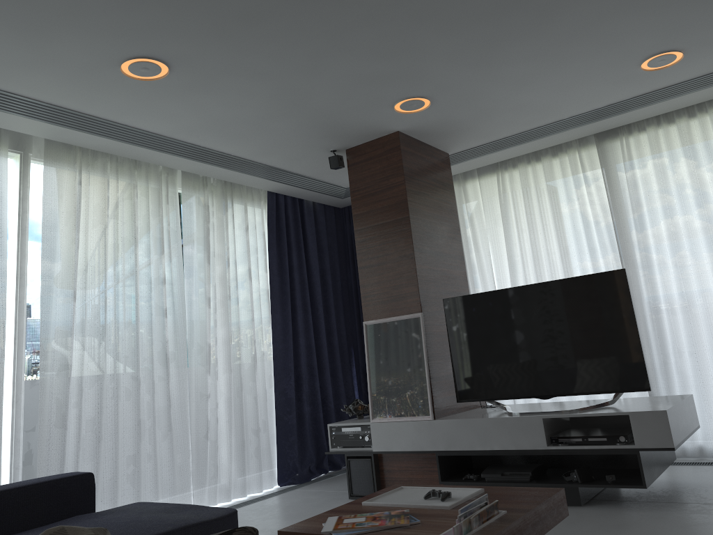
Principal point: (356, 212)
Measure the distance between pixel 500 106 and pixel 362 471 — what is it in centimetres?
273

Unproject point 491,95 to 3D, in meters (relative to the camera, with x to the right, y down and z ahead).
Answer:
(0.91, -0.79, 4.11)

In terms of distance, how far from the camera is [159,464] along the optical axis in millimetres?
4262

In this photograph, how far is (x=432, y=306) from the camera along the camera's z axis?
437cm

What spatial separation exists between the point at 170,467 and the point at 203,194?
6.85ft

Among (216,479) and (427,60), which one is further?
(216,479)

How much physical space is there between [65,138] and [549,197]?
12.6 ft

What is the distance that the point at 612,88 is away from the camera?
421cm

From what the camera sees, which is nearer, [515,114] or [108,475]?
[108,475]

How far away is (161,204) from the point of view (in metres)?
4.70

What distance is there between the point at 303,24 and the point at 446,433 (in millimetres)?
2650

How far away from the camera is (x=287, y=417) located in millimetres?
5285

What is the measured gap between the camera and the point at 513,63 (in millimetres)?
3700

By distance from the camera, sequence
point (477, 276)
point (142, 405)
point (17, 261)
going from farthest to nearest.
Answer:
point (477, 276), point (142, 405), point (17, 261)

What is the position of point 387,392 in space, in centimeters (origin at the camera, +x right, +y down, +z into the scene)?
(22, 125, 428)

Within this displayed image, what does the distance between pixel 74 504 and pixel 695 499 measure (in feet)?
10.8

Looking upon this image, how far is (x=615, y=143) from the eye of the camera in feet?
16.7

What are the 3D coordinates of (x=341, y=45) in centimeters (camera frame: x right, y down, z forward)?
(-8, -89, 328)

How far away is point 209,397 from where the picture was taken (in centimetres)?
465

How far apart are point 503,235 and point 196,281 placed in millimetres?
2723

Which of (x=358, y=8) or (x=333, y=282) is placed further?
(x=333, y=282)

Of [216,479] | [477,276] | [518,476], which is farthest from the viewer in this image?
[477,276]

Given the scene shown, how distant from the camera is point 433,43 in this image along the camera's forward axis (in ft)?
11.0
